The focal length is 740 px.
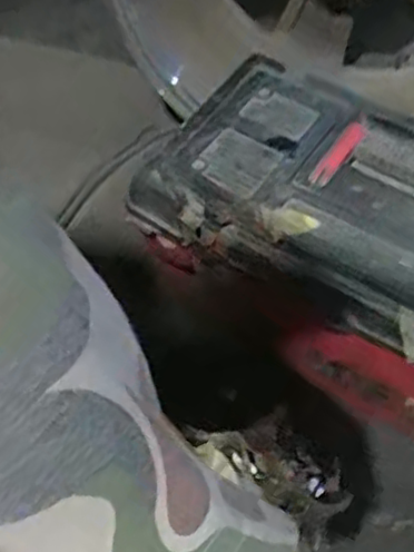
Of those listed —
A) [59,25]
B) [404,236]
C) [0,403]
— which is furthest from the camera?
[59,25]

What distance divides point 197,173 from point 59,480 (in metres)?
0.492

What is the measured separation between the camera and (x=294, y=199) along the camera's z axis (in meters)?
0.591

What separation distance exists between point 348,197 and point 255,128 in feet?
0.367

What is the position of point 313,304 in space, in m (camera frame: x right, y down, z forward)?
(0.083, 0.022, 0.569)

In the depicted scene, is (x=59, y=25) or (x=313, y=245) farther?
(x=59, y=25)

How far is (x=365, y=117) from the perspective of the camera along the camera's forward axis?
64.6 centimetres

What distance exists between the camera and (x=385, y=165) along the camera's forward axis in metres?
0.622

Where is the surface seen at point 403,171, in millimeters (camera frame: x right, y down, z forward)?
(163, -85, 613)

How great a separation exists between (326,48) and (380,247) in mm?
457

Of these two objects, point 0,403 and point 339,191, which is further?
point 339,191

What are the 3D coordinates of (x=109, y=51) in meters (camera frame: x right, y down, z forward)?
(-0.132, -0.308, 1.110)

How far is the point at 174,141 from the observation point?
2.153 ft

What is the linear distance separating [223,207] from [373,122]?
158 millimetres

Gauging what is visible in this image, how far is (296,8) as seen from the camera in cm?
92.0

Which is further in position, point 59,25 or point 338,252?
point 59,25

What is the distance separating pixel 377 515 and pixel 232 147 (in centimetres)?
35.0

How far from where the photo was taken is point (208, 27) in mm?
902

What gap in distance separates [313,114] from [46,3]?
63.1cm

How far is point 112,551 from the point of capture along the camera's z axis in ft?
0.486

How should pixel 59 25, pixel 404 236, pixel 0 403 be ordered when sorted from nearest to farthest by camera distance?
1. pixel 0 403
2. pixel 404 236
3. pixel 59 25

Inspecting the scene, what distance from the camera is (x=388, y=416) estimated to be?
2.129 ft

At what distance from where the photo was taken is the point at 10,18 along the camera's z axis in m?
1.171
